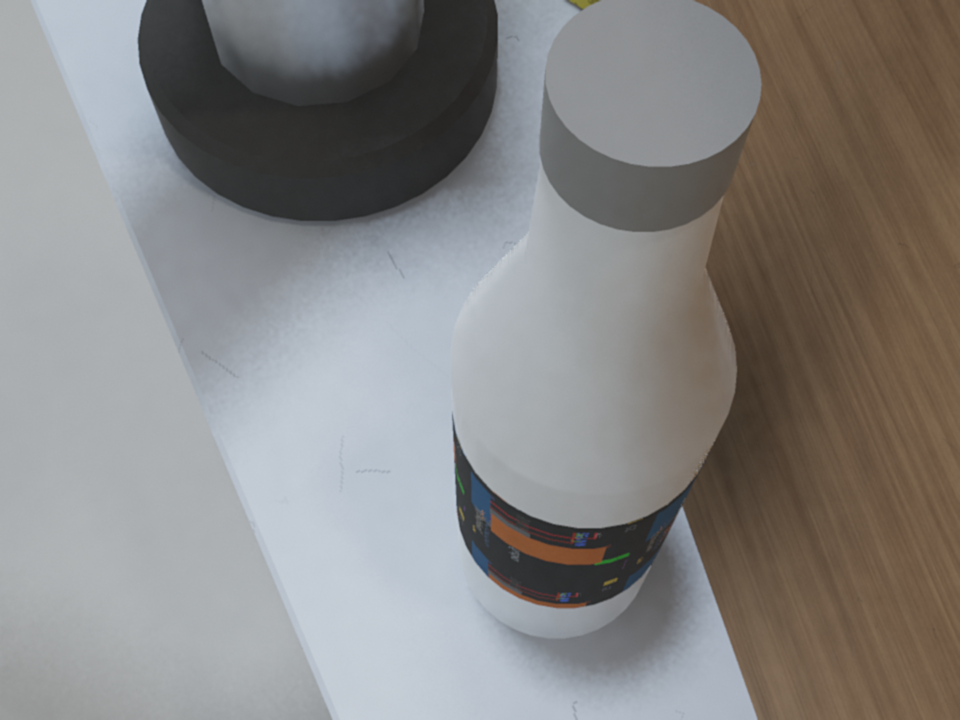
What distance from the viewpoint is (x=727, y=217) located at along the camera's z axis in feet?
0.908

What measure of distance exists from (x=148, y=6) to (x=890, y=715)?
331 millimetres

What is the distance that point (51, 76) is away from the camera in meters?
1.370

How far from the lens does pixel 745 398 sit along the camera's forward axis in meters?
0.295

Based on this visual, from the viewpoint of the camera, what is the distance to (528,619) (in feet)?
1.138

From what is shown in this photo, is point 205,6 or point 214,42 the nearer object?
point 205,6

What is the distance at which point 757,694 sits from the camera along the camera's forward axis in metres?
0.348

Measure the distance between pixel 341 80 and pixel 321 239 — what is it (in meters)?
0.058

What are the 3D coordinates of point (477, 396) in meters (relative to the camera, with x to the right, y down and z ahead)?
(-0.001, 0.007, 0.239)

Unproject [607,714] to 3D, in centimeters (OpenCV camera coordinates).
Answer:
(3.8, 10.5, 35.5)

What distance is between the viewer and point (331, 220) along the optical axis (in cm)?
42.0

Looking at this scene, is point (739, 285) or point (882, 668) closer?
point (882, 668)

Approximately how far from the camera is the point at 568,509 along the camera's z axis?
24.9 cm

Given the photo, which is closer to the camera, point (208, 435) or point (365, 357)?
point (365, 357)

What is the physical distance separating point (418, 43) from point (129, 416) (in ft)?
2.831

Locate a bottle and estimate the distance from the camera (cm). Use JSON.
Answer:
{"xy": [602, 320], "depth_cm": 20.1}

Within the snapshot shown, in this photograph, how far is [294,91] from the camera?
0.396m

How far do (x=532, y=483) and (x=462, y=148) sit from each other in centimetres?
20.9
